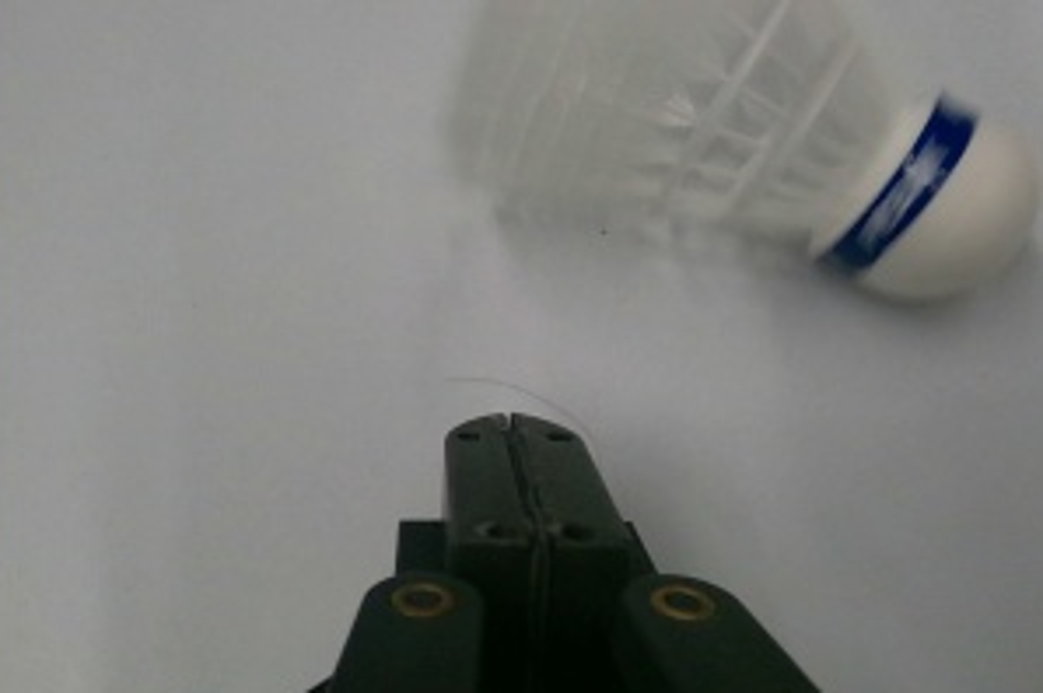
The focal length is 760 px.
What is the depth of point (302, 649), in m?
0.13
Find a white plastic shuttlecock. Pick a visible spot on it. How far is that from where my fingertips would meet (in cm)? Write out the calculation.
Where the fingertips would meet: at (489, 464), depth ≈ 11.2 cm
White plastic shuttlecock: at (670, 113), depth ≈ 13.8 cm
Ahead = object depth - fingertip depth = 13.8 - 11.2 = 2.6 cm
Right of the fingertips ≈ 3.5 cm
Down from the fingertips ≈ -6.2 cm
Straight-line distance = √(ahead² + right² + down²) = √(2.6² + 3.5² + (-6.2)²) = 7.6 cm
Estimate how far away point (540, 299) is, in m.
0.13
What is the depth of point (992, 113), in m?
0.12
